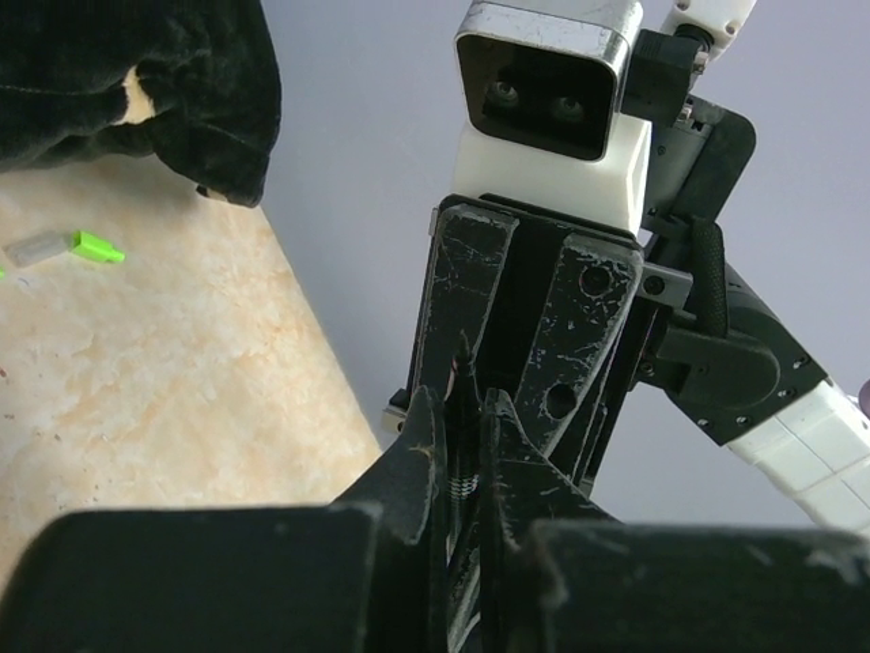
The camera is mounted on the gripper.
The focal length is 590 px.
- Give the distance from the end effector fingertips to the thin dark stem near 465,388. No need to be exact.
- 1 cm
